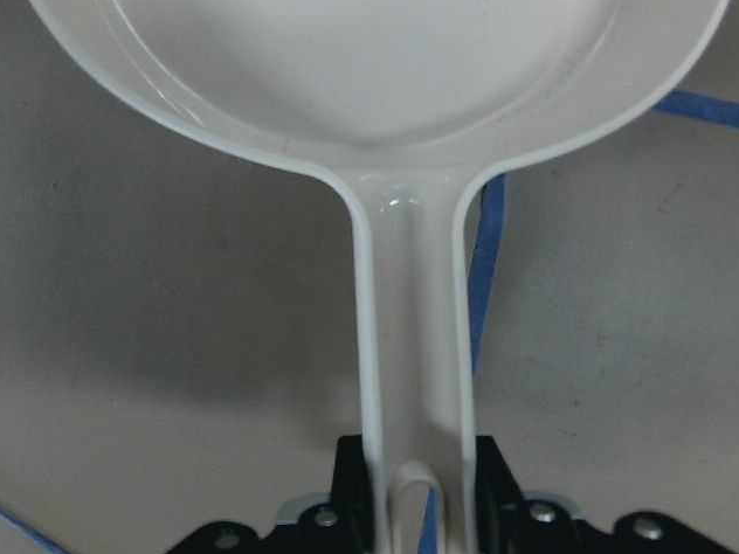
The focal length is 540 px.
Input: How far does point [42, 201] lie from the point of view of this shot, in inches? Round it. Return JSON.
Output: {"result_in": 8}
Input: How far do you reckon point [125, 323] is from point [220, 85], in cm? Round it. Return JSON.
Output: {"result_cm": 10}
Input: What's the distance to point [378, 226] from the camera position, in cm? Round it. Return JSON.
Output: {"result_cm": 15}
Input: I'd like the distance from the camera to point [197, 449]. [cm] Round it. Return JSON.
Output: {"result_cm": 22}
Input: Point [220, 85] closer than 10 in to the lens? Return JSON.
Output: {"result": true}
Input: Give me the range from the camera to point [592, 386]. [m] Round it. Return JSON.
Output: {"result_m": 0.24}
